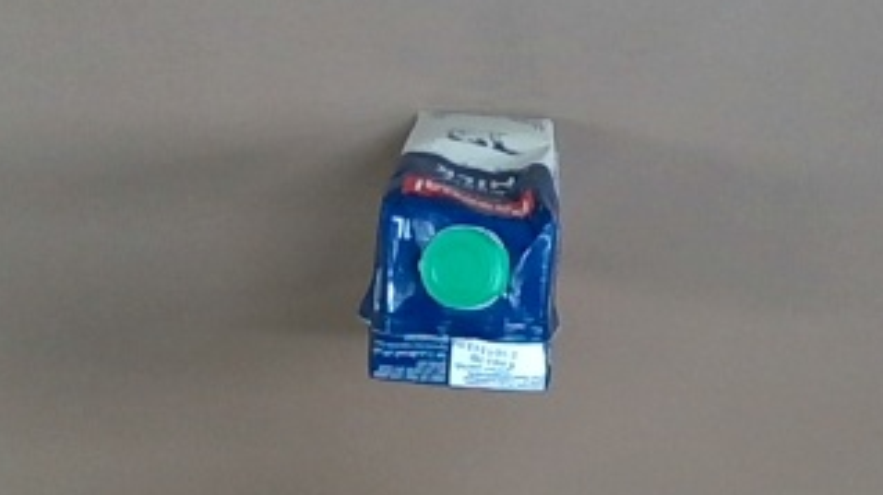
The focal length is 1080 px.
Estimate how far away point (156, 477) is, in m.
0.655
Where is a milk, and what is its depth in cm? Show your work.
Location: (466, 266)
Edges: (377, 243), (556, 257)
Size in the image = sqrt((556 - 377)**2 + (257 - 243)**2) = 180 px
True size ~ 7.0 cm
Depth = focal length * true size / size in the image = 1080 * 7.0 / 180 = 42.0 cm
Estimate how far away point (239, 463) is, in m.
0.652
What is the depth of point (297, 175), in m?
0.612
